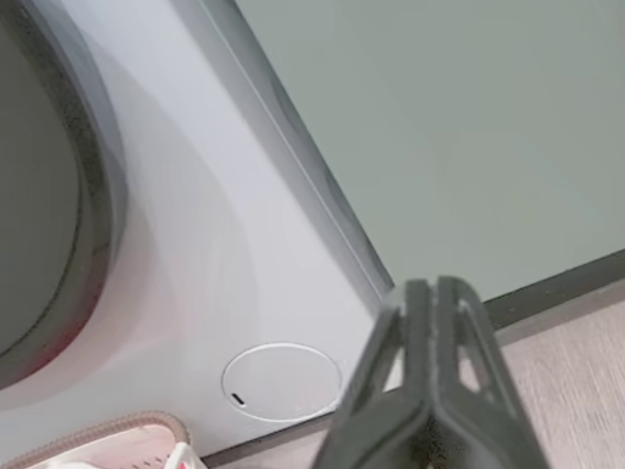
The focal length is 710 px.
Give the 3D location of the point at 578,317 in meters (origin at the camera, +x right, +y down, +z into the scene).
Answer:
(0.279, 0.088, 0.703)

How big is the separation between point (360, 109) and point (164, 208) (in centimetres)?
17.6

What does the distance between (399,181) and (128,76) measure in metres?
0.22

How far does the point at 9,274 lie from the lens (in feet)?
1.91

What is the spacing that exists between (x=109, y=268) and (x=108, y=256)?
0.01 m

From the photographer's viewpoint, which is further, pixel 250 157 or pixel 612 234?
pixel 612 234

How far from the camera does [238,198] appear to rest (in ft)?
1.89

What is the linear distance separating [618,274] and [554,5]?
0.983ft

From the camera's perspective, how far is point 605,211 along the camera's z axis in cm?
59.5

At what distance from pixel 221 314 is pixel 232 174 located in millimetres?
147

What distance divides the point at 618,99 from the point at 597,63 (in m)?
0.04

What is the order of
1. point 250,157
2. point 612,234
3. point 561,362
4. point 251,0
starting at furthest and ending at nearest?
point 561,362
point 612,234
point 250,157
point 251,0

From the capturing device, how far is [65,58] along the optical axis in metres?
0.49

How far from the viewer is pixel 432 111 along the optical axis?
54.3cm

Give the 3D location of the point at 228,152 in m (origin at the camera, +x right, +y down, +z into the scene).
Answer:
(-0.062, -0.062, 0.554)

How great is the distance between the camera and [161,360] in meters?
0.68

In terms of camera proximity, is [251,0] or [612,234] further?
[612,234]

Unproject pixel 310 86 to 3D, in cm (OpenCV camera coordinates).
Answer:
(0.0, -11.1, 53.6)

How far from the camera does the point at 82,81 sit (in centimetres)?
51.4

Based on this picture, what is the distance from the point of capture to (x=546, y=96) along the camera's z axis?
0.53 meters

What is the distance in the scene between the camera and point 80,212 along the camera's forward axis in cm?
53.5

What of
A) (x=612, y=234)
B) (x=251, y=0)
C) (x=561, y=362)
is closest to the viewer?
(x=251, y=0)
